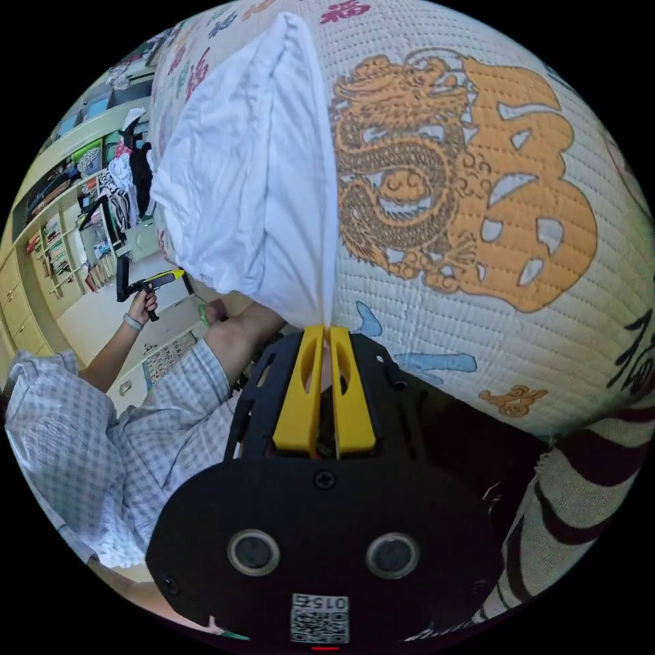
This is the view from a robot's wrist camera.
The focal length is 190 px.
**Could you estimate how far the surface at 400,296 is from the camera (millimeters)?**
123 millimetres

**Estimate how far from the lens the surface at 284,239 is. I need it in millimeters.**
154 millimetres

**distance camera the surface at 240,368
I need it in millimeters.**
443 millimetres

**What's the camera's distance to the surface at 391,219 (millimeters)?**
98 millimetres

**Determine whether the surface at 386,316 is located at a distance greater than 300 millimetres from the camera.**
no

**Of the surface at 237,360 and the surface at 413,492, which lies nearer to the camera?**
the surface at 413,492

